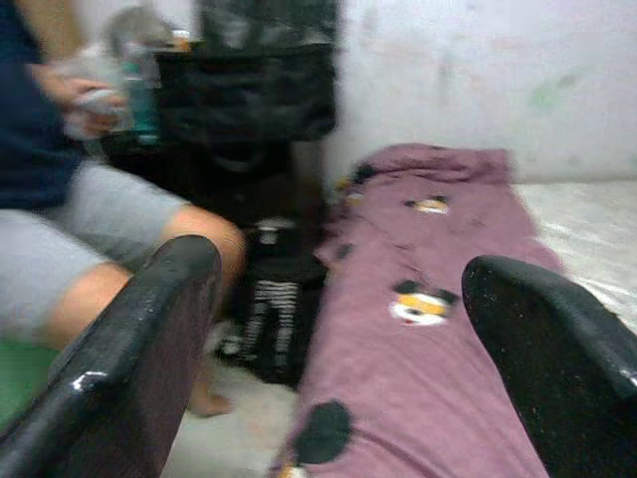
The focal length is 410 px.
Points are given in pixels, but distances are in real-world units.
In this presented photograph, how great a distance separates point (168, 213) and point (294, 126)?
361 mm

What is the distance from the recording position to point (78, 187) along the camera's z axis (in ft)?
2.619

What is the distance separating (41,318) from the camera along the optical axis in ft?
1.993

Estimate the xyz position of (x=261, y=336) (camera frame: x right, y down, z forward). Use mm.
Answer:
(-166, 273, 1129)

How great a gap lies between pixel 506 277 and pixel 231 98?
0.966 m

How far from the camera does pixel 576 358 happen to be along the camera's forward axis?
65 millimetres

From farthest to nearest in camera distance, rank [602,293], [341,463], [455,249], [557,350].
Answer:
1. [455,249]
2. [602,293]
3. [341,463]
4. [557,350]

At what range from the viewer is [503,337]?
8.8 cm

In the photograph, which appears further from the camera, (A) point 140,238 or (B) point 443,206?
(B) point 443,206

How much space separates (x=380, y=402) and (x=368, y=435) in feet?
0.172

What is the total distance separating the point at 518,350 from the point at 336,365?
558mm

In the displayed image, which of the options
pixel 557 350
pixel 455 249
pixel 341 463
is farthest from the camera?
pixel 455 249

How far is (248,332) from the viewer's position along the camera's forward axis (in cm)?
113.9

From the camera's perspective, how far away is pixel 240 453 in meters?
0.951

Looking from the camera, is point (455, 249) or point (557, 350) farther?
point (455, 249)

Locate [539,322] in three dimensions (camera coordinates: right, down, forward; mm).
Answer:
(40, 15, 74)

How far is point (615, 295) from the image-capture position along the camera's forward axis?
734 mm

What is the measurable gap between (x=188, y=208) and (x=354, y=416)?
541 millimetres

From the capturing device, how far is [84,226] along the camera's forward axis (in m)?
0.789

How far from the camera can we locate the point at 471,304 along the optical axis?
10.5cm

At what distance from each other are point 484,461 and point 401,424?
97mm

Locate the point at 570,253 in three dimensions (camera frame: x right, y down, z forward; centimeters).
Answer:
(54.8, 3.4, 88.2)
